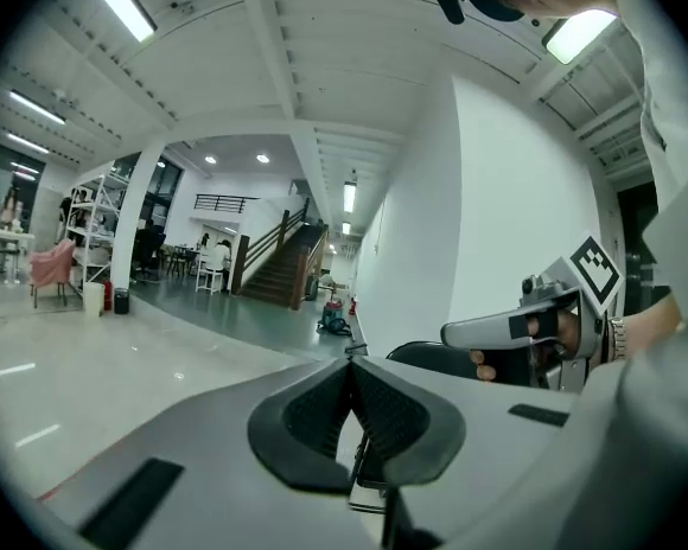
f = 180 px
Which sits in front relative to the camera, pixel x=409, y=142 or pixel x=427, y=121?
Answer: Pixel x=427, y=121 is closer to the camera.
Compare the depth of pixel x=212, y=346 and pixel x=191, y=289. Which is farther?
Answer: I think pixel x=191, y=289.
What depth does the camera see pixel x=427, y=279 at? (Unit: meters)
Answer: 0.84 metres, roughly.
